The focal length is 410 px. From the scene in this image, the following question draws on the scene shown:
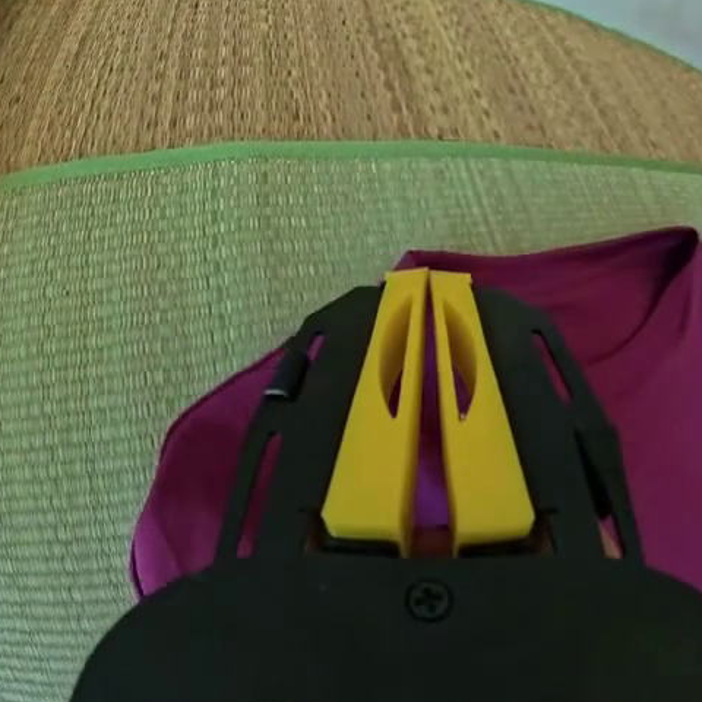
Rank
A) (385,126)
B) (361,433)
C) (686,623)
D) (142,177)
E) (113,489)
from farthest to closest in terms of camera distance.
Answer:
(385,126) > (142,177) > (113,489) > (361,433) > (686,623)

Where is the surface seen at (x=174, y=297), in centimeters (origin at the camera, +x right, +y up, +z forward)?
(-10.2, 2.8, 22.9)

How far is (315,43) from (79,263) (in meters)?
0.26

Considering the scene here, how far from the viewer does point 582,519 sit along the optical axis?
60 mm

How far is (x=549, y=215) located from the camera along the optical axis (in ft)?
0.96

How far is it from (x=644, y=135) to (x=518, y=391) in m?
0.50

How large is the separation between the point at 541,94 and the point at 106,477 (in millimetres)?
484

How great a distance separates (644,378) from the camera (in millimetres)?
264

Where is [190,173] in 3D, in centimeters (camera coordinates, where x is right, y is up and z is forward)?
(-10.9, 11.2, 24.9)

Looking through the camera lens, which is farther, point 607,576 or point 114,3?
point 114,3

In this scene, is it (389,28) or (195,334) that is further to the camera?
(389,28)

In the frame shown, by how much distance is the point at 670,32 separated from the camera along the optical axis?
17.13 inches

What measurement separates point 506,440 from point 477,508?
0.01 m

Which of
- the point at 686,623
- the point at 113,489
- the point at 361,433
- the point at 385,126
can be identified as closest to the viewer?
the point at 686,623

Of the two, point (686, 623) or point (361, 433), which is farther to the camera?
point (361, 433)

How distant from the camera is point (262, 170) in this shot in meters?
0.26

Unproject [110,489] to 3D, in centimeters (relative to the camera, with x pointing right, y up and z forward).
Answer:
(-12.8, -7.4, 19.8)

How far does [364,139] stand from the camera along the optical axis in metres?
0.28

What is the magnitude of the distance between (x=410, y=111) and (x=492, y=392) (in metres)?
0.29

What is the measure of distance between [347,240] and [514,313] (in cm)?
17.6

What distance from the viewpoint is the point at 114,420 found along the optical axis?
207mm

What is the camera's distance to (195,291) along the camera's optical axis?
0.23 metres

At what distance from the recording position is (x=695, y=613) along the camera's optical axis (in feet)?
0.13
